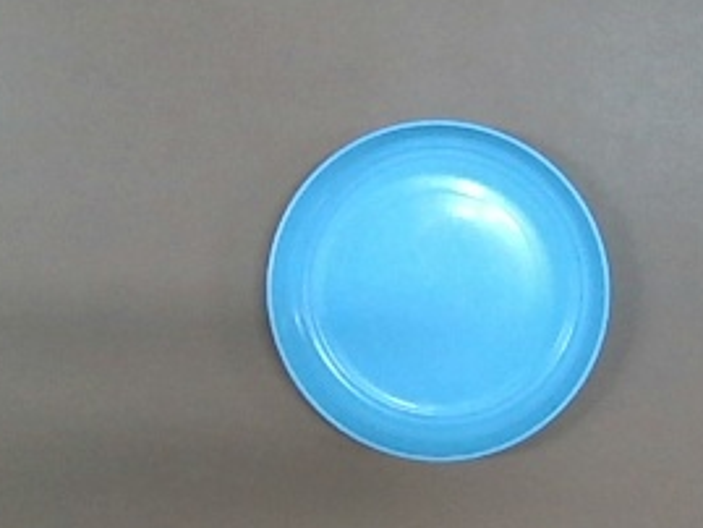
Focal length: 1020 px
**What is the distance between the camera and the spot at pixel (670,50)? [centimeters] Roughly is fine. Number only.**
57

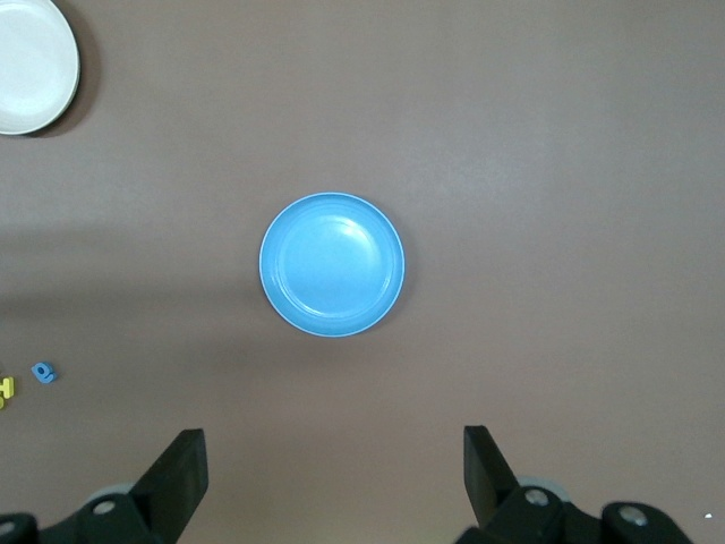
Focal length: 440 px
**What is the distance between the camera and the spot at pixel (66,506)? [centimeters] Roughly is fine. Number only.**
68

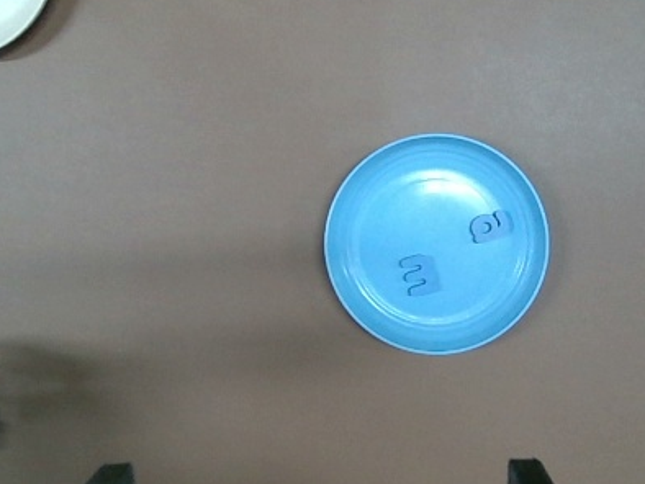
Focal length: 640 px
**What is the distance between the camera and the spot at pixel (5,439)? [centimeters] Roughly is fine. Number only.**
68

